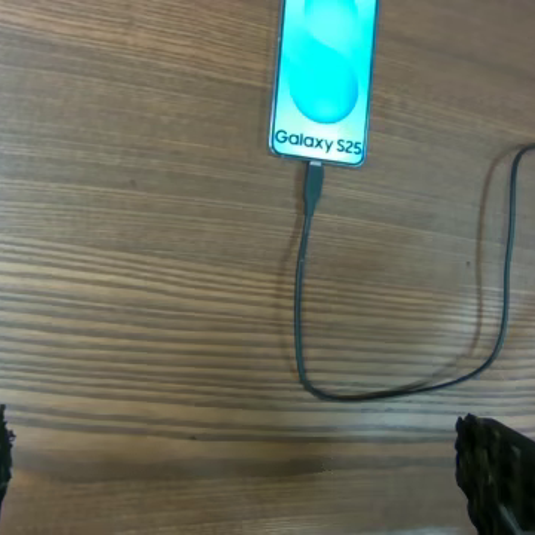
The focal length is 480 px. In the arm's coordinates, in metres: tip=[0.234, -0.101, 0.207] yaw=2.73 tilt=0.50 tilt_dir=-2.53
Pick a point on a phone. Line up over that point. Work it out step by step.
Phone: pixel (326, 28)
Where the gripper would land: (144, 309)
Offset right in the picture: about 0.119 m
Offset up in the picture: about 0.189 m
Picture right, in the arm's axes = (cos(yaw), sin(yaw)) = (cos(2.73), sin(2.73)) = (-0.916, 0.400)
Picture up, in the arm's axes = (-sin(yaw), cos(yaw)) = (-0.400, -0.916)
Move = offset right * picture right + offset up * picture up = 0.119 * (-0.916, 0.400) + 0.189 * (-0.400, -0.916) = (-0.185, -0.126) m
New position = tip + move = (0.234, -0.101) + (-0.185, -0.126) = (0.049, -0.227) m
Length of the move = sqrt((-0.185)^2 + (-0.126)^2) = 0.224 m
Lined up to begin with (within 0.02 m)? 0.224 >= 0.02, so no
